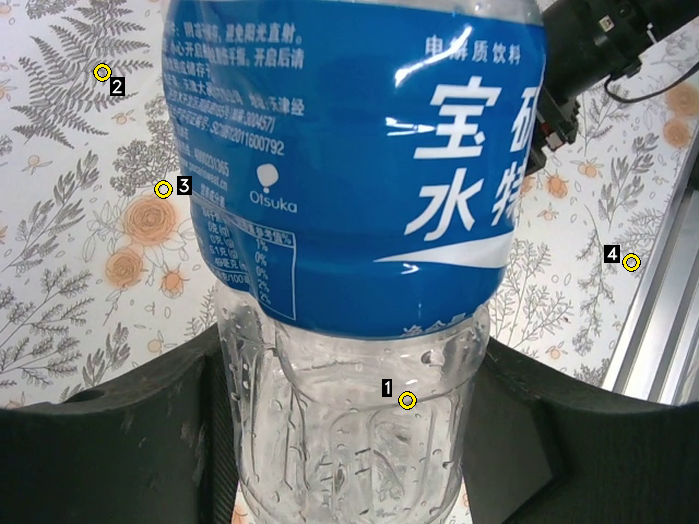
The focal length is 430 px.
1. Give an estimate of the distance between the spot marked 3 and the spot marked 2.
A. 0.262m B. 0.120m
B. 0.120m
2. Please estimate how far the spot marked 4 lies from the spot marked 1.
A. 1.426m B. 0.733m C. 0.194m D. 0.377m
D. 0.377m
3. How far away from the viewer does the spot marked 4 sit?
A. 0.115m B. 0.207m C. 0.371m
C. 0.371m
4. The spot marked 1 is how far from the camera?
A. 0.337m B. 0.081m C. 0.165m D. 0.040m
B. 0.081m
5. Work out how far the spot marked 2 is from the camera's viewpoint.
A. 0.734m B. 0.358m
B. 0.358m
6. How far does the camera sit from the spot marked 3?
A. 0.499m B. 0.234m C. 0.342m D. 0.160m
C. 0.342m
